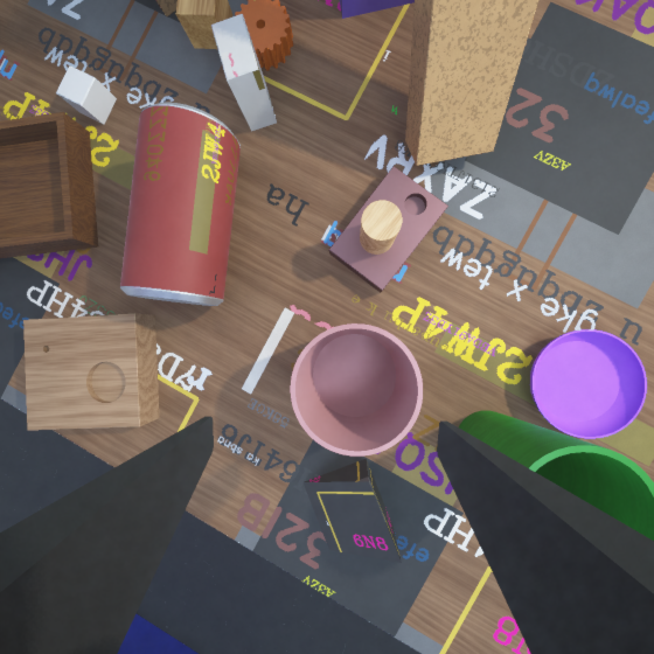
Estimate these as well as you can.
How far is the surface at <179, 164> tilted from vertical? 70 deg
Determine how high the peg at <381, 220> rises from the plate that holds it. 0.037 m
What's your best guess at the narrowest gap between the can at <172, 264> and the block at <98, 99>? 0.068 m
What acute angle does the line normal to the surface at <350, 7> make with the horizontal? 0 deg
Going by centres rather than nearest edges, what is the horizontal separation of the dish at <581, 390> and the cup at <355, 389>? 0.164 m
